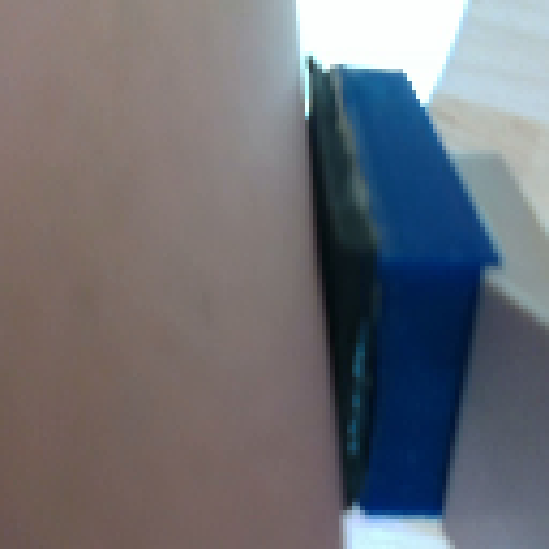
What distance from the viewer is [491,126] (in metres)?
0.236

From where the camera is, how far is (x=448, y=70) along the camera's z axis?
0.780 ft

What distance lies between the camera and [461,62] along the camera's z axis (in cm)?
23.5

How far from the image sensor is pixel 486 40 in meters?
0.236

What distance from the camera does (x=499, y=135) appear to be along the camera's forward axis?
0.785ft
